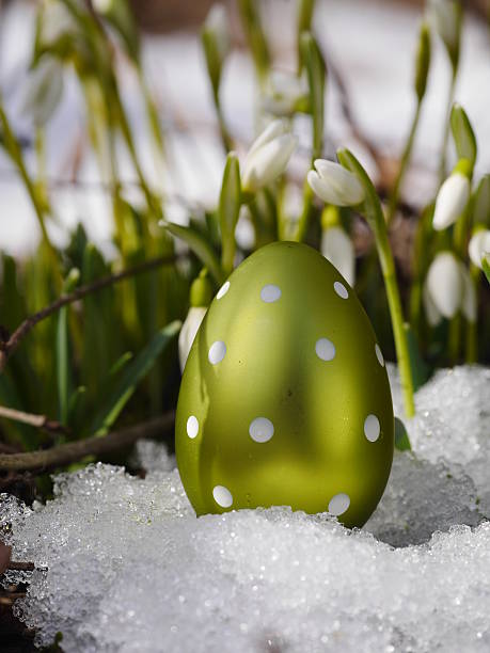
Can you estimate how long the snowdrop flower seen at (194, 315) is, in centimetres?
2.5 cm
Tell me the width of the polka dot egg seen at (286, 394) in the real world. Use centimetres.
4.5 cm
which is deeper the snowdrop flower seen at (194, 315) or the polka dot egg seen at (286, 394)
the snowdrop flower
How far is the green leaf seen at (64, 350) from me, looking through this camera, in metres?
0.313 m
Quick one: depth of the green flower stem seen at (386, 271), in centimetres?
28.3 cm
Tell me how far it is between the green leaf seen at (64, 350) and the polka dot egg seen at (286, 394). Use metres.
0.089 m
